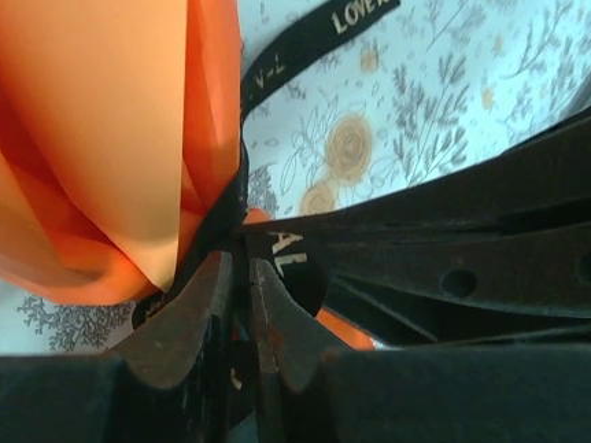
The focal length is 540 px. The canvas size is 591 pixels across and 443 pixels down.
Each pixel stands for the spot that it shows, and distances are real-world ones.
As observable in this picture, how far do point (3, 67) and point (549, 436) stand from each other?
0.434ft

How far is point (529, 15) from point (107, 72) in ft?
1.34

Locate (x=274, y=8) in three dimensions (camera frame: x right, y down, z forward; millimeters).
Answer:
(-10, -103, 255)

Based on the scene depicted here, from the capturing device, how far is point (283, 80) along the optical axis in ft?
0.87

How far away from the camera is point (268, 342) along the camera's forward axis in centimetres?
9.1

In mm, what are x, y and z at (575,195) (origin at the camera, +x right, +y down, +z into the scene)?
(66, -6, 136)

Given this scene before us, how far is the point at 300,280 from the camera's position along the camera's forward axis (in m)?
0.17

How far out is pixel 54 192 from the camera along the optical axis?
0.15 meters

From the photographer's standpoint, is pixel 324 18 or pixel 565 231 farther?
pixel 324 18

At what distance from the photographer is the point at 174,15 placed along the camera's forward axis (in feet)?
0.38

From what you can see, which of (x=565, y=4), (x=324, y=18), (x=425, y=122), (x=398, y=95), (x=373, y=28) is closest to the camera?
(x=324, y=18)

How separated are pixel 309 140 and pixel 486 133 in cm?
18.8

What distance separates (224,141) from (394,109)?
0.578 feet

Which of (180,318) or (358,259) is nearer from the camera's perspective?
(180,318)

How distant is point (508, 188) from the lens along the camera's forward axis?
0.15 meters

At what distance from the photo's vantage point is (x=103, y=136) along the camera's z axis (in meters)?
0.13

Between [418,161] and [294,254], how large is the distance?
0.21 metres

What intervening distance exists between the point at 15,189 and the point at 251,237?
7.7cm

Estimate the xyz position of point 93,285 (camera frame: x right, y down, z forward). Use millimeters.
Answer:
(-59, 19, 152)

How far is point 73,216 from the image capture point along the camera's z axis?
0.508 ft

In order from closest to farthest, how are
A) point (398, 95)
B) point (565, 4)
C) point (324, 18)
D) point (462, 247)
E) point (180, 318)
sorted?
point (180, 318)
point (462, 247)
point (324, 18)
point (398, 95)
point (565, 4)

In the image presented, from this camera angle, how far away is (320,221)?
0.560 ft
